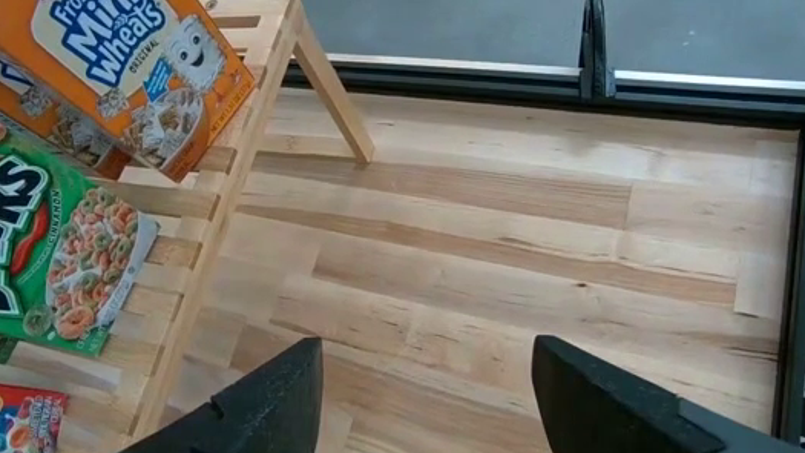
hand lined up w/ the orange box @ 134,56 to within 2 inches? True or false?
False
Along the line the hand is pointing, how far ahead of the fingertips does the orange box @ 134,56 lie?
5.3 inches
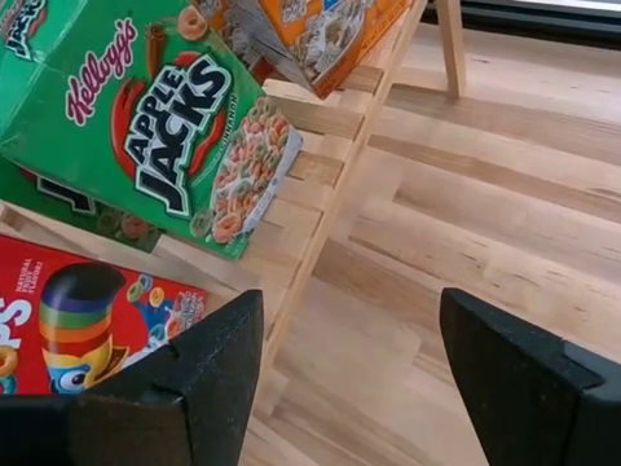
hand lined up w/ the green box @ 109,95 to within 2 inches? True or false?
False
Along the line the hand is pointing, how far ahead of the fingertips does the red cereal box @ 26,319 lie?
0.7 inches
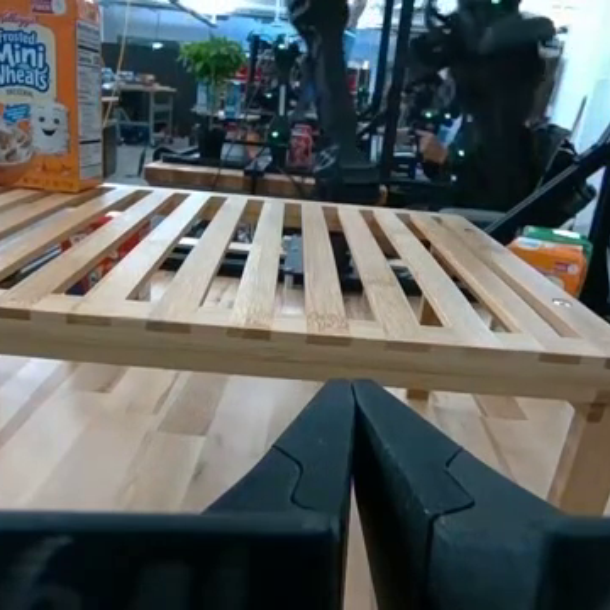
Along the line the hand is pointing, how far ahead of the fingertips does the orange box @ 33,39 lie?
8.8 inches
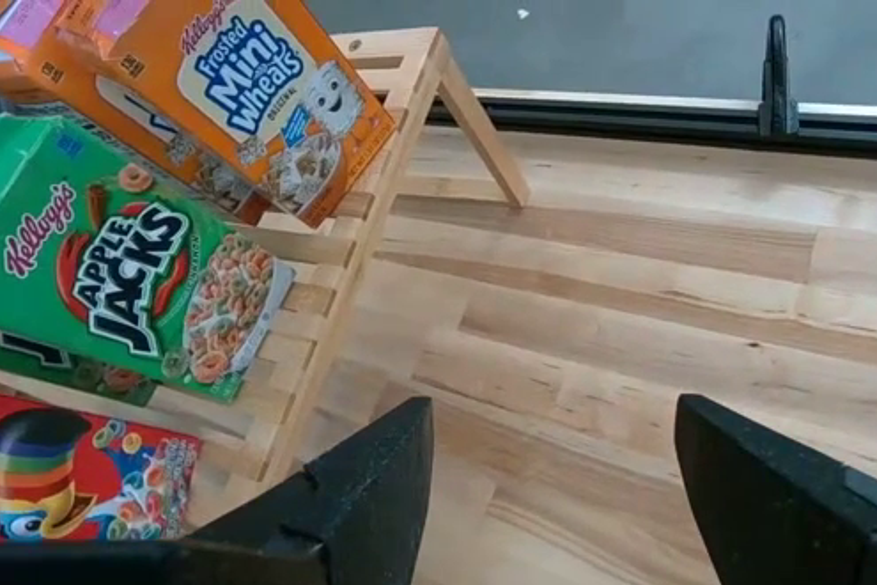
Along the line the hand is pointing, how far ahead of the fingertips does the orange box @ 234,62 lie?
6.1 inches
